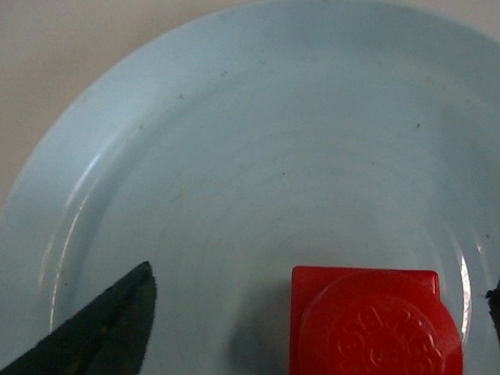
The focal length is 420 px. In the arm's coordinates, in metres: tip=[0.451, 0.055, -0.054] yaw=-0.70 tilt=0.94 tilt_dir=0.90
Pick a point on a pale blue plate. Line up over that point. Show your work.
Pale blue plate: at (205, 132)
Spot straight below the gripper: (324, 279)
Error right in the image ≈ -0.037 m
Error up in the image ≈ 0.052 m
Image right, in the arm's axes = (cos(yaw), sin(yaw)) = (cos(-0.70), sin(-0.70)) = (0.765, -0.644)
Image up, in the arm's axes = (-sin(yaw), cos(yaw)) = (0.644, 0.765)
Move = error right × image right + error up × image up = -0.037 × (0.765, -0.644) + 0.052 × (0.644, 0.765) = (0.005, 0.064) m
Goal = tip + move = (0.451, 0.055) + (0.005, 0.064) = (0.456, 0.119) m
Length of the move = √(0.005² + 0.064²) = 0.064 m
Lined up to begin with (within 0.02 m)? 0.064 ≥ 0.02, so no
